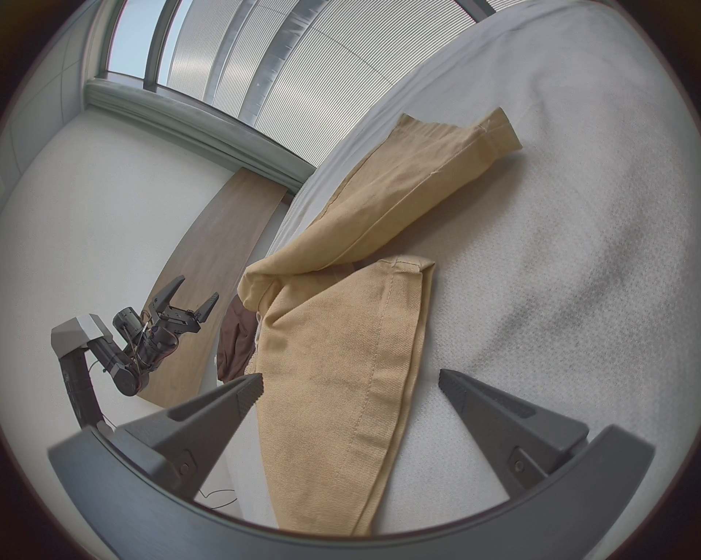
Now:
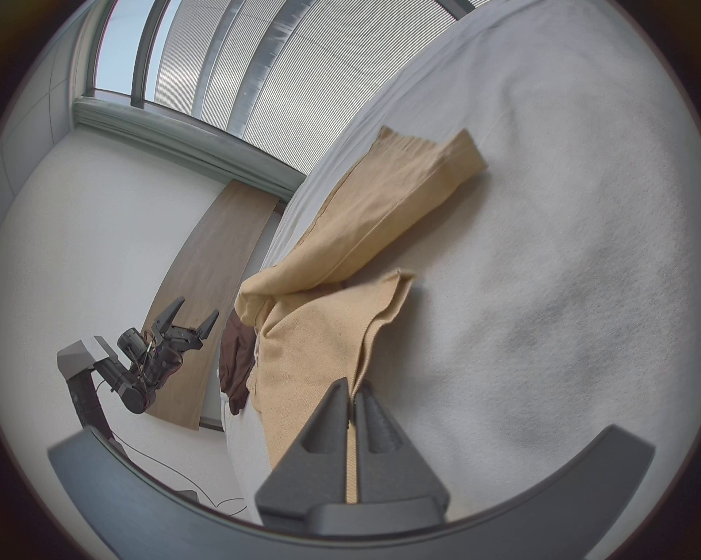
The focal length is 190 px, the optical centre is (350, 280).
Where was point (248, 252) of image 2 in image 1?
[253, 241]
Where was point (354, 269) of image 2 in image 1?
[374, 249]
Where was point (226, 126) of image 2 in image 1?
[237, 114]
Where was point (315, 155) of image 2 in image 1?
[326, 148]
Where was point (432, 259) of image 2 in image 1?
[465, 239]
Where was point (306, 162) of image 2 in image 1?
[316, 155]
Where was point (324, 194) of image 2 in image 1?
[336, 183]
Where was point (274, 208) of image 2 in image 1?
[282, 199]
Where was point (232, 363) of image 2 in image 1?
[230, 350]
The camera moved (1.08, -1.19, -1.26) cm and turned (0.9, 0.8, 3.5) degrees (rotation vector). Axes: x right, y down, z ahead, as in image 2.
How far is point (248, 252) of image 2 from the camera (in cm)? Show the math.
In image 1: (253, 241)
Lens distortion: too large to triangulate
Depth by eye ~ 105.1 cm
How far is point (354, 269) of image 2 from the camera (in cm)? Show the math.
In image 1: (374, 249)
Lens distortion: small
Without the rotation = (374, 249) rotated by (-0.9, -0.8, -3.5) degrees = (369, 251)
Parallax in y = 251 - 269 = -18 px
Pixels from centre = 251 - 280 = -29 px
Depth = (focal length * move down - pixels from centre * move ahead) / parallax = (190 * (-1.19) - (-29) * (-1.26)) / (-18) = (-226.1 - 36.54) / (-18) = -262.64 / (-18) = 14.6 cm
